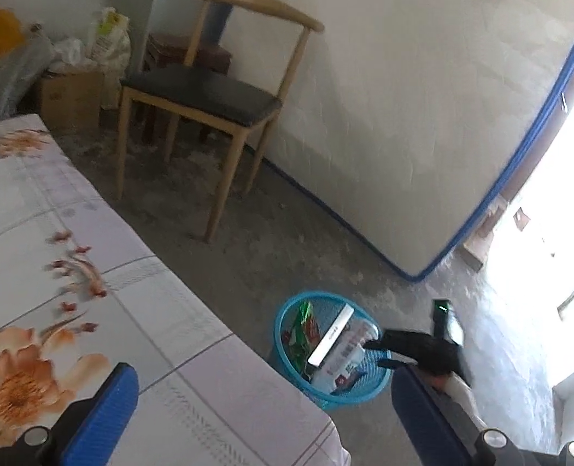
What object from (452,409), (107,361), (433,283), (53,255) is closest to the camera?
(452,409)

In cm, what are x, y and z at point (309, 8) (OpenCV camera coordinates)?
(10.9, -94.1, 116.7)

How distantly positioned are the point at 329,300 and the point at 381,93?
80.2 centimetres

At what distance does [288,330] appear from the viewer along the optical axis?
633 millimetres

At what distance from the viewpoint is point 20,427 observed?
11.8 centimetres

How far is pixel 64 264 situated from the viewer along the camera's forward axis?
21.7 cm

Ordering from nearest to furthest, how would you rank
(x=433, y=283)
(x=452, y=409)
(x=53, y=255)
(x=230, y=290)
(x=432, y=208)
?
1. (x=452, y=409)
2. (x=53, y=255)
3. (x=230, y=290)
4. (x=432, y=208)
5. (x=433, y=283)

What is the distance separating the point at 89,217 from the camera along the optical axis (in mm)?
266

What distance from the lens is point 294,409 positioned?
0.658 ft

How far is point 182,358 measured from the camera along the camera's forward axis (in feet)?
0.656

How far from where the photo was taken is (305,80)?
1265 millimetres

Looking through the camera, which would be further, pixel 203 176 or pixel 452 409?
pixel 203 176

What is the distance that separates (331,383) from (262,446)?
42.2 cm

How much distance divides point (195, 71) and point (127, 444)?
1.069m

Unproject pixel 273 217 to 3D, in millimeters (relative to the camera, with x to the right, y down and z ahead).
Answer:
(-47, -54, 1189)

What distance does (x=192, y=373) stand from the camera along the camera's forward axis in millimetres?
194

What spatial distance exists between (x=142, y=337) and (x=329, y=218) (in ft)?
3.835

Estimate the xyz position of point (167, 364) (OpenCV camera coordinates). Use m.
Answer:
(-0.076, 0.083, 0.192)

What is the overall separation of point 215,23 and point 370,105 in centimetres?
98.7

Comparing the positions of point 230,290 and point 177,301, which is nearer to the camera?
point 177,301

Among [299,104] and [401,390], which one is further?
[299,104]

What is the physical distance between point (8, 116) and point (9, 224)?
101.3 cm

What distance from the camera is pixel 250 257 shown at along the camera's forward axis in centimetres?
99.2
